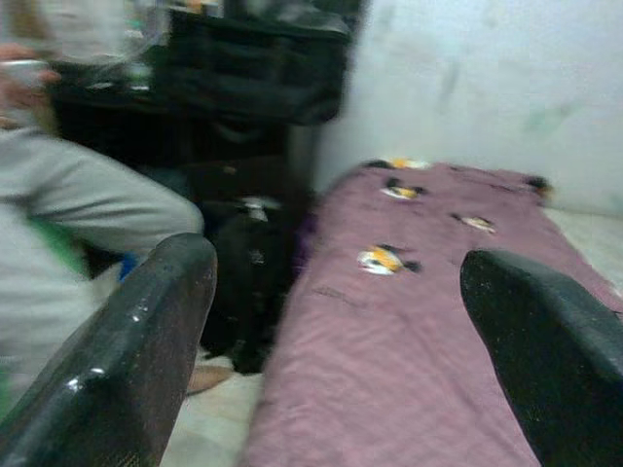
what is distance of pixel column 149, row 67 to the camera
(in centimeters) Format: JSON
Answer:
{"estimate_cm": 108.4}
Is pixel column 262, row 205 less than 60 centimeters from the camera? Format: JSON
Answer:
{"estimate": false}
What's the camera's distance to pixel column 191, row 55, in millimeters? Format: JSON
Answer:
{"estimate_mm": 953}
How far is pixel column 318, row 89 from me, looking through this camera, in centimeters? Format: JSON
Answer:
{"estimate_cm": 97.1}
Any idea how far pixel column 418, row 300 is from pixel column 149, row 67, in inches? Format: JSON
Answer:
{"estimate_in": 36.7}
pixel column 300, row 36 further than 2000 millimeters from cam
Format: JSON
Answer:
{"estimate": false}
